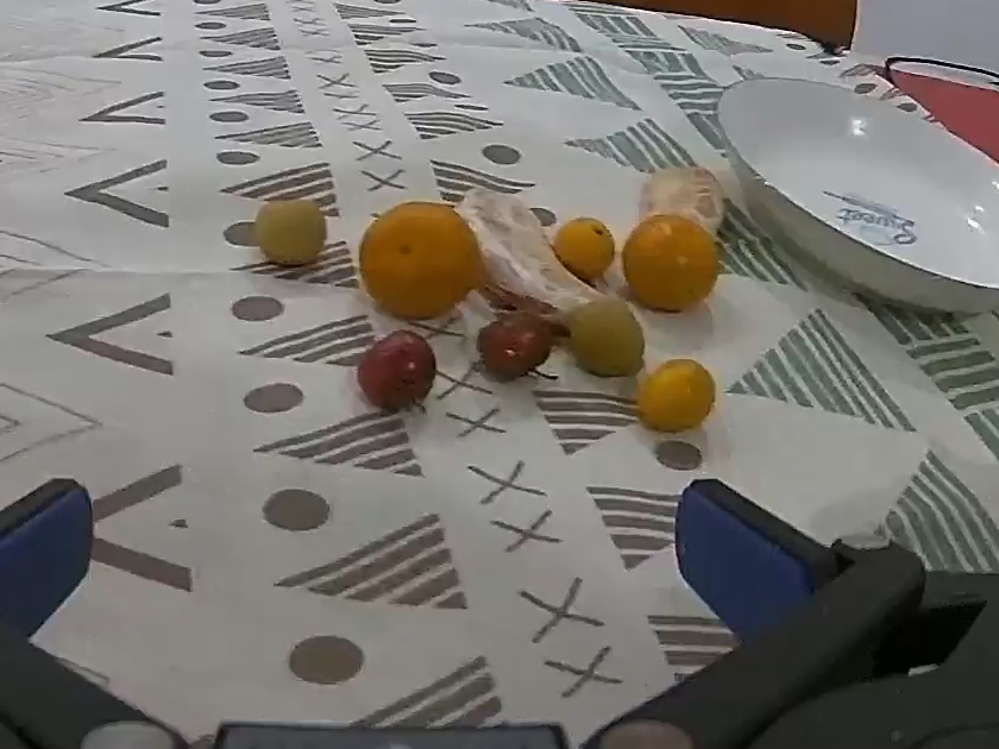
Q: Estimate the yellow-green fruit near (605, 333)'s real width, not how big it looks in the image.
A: 1.0 inches
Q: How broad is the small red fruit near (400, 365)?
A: 1.0 inches
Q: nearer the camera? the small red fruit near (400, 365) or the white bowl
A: the small red fruit
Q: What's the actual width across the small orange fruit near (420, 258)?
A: 1.7 inches
